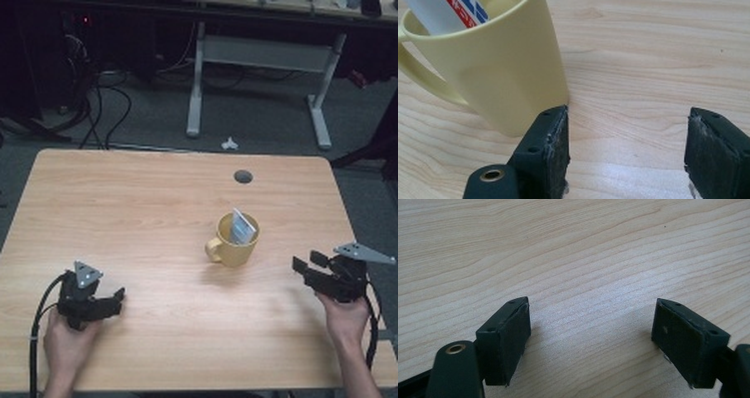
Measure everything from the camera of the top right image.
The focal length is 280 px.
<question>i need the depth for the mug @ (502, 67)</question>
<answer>17.5 cm</answer>
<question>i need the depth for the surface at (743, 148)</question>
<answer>6.8 cm</answer>
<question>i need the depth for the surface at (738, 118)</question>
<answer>18.6 cm</answer>
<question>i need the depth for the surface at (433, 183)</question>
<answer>21.8 cm</answer>
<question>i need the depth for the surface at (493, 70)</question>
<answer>17.5 cm</answer>
